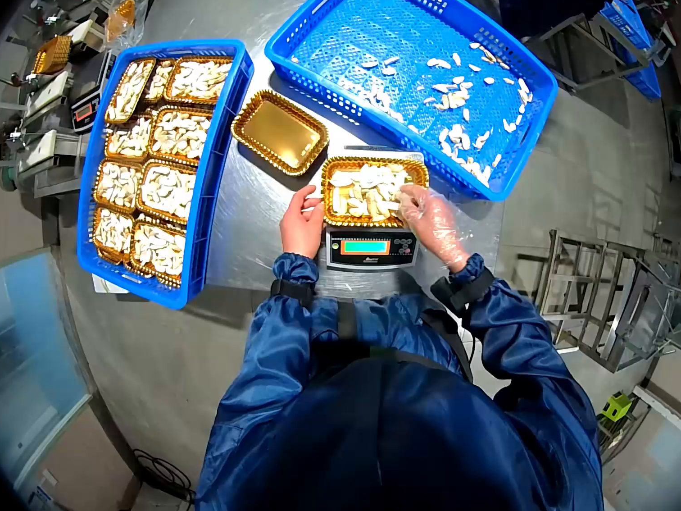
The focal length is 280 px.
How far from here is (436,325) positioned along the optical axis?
1.491 ft

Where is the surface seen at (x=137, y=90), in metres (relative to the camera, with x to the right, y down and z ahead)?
(-0.510, -0.397, 0.450)

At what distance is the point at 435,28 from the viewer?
486 mm

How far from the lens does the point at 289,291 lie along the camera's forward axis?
38.1cm

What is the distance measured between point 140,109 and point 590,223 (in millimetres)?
2352

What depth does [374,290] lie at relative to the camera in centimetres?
63.5

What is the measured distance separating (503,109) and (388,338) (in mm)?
599

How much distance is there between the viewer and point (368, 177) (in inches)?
18.37

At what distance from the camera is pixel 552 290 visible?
1343 mm

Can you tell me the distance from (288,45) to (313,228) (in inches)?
16.70

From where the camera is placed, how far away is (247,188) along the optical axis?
58.2 cm

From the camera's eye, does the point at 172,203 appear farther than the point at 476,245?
No

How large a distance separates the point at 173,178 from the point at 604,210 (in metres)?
2.341

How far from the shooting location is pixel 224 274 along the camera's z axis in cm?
61.8

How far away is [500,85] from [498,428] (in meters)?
0.718

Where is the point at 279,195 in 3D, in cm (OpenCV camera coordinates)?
(-13.3, -13.0, 58.7)

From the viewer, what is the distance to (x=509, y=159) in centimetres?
52.6

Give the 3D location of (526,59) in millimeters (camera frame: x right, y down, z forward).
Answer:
(441, -480, 429)

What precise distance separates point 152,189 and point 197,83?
0.262 m
